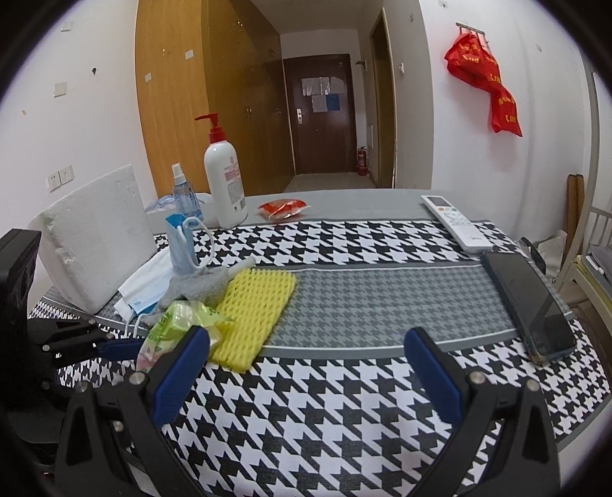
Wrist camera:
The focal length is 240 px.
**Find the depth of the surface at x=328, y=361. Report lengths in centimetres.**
16.3 cm

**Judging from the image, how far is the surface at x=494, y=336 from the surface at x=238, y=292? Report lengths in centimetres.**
24.8 cm

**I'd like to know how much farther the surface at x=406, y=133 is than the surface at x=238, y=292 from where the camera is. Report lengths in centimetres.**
118.2 cm

